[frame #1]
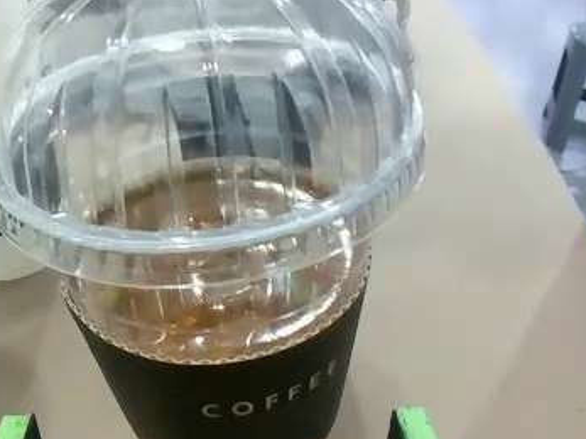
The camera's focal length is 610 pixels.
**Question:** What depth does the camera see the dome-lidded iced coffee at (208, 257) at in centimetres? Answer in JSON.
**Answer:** {"answer_cm": 9.4}

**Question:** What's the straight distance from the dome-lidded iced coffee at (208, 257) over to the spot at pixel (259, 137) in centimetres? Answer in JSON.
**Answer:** {"answer_cm": 2.0}

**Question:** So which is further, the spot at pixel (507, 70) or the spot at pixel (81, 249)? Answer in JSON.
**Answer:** {"answer": "spot at pixel (507, 70)"}

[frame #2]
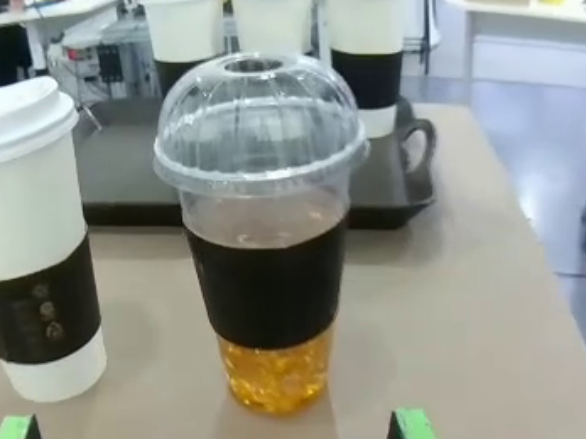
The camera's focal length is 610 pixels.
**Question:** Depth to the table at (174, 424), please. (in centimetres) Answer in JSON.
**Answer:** {"answer_cm": 30.7}

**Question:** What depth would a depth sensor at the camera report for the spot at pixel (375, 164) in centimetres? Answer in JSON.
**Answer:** {"answer_cm": 58.7}

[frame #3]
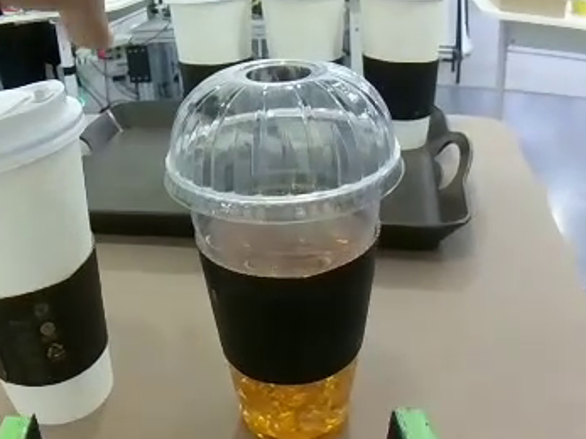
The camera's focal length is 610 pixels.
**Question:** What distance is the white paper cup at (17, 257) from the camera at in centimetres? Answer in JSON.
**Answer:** {"answer_cm": 24.4}

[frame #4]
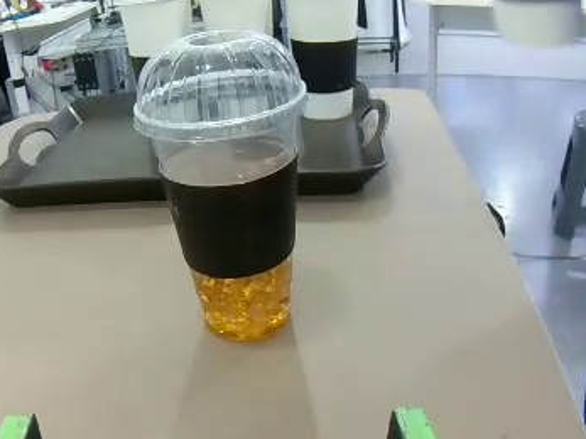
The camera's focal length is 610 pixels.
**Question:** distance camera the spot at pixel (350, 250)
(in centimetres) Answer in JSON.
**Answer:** {"answer_cm": 45.6}

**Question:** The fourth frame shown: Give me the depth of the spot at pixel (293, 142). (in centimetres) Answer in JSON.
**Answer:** {"answer_cm": 31.8}

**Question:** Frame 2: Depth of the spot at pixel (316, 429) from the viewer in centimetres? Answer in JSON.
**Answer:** {"answer_cm": 30.4}

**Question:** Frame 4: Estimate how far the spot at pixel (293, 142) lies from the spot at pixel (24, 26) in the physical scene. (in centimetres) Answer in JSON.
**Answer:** {"answer_cm": 211.4}

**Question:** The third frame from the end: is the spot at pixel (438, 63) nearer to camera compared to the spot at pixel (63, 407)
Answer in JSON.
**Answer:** {"answer": false}

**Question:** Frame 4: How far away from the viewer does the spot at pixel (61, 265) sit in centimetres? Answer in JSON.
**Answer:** {"answer_cm": 45.9}

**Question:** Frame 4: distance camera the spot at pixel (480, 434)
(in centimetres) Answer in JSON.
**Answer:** {"answer_cm": 29.1}

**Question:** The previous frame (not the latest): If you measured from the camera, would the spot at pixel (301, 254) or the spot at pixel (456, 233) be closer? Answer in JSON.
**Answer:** {"answer": "spot at pixel (301, 254)"}

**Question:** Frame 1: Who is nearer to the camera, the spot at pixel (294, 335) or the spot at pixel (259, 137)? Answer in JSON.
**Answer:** {"answer": "spot at pixel (259, 137)"}

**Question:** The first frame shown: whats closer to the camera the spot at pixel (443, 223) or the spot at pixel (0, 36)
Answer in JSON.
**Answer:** {"answer": "spot at pixel (0, 36)"}

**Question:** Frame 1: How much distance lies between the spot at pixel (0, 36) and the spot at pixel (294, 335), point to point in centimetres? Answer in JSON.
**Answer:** {"answer_cm": 18.9}

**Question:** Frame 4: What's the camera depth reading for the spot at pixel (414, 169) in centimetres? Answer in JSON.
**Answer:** {"answer_cm": 57.7}

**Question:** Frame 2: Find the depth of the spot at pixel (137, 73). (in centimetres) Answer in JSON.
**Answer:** {"answer_cm": 230.0}

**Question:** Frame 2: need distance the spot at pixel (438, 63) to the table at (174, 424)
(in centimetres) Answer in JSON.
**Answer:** {"answer_cm": 410.1}

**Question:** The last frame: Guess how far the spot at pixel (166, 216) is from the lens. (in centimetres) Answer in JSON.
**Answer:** {"answer_cm": 52.1}

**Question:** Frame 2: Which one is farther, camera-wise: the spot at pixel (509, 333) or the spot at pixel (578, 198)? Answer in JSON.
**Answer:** {"answer": "spot at pixel (578, 198)"}

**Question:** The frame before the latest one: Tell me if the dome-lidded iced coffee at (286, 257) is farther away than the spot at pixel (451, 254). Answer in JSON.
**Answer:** {"answer": false}

